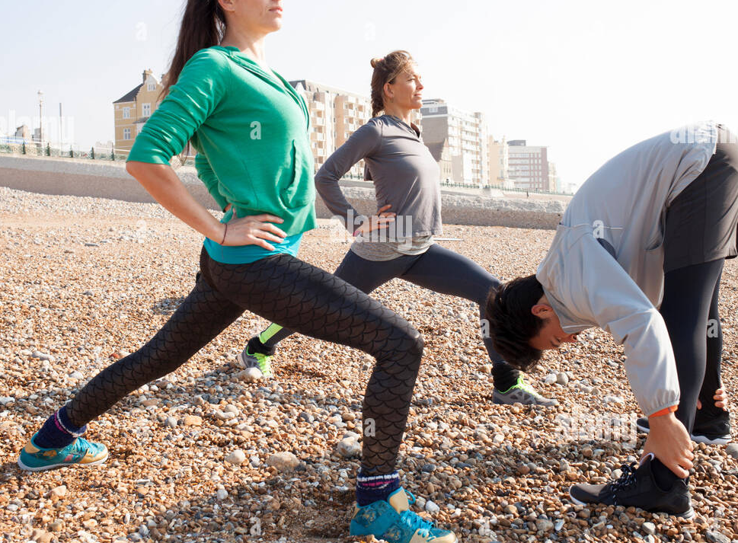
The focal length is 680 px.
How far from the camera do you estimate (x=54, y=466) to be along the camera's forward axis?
3.07 metres

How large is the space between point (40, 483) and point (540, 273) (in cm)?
233

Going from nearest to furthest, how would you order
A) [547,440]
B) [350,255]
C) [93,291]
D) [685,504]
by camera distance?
[685,504] < [547,440] < [350,255] < [93,291]

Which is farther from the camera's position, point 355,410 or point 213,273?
point 355,410

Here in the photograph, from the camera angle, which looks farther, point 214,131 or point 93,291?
point 93,291

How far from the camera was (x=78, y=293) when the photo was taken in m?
6.96

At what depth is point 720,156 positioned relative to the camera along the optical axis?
284 cm

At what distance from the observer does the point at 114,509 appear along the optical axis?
2.81 m

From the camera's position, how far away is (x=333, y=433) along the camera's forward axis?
3733 millimetres

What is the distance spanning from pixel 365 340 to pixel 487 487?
1210mm

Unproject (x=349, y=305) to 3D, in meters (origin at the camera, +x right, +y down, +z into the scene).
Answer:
(-0.07, 0.12, 2.37)

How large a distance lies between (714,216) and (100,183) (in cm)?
2205

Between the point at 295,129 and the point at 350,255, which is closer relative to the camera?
the point at 295,129

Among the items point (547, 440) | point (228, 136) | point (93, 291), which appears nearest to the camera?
point (228, 136)

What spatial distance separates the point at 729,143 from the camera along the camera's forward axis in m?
2.87

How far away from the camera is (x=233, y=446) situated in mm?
3525

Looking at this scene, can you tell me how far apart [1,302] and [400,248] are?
4079 mm

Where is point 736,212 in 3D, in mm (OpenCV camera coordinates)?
(1598, -255, 2939)

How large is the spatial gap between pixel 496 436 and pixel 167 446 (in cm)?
175

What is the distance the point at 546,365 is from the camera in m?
5.15

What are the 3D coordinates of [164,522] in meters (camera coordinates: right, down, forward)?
(-0.82, 1.01, 2.73)

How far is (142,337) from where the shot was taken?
5.55m

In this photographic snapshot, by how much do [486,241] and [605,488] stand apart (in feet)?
39.4
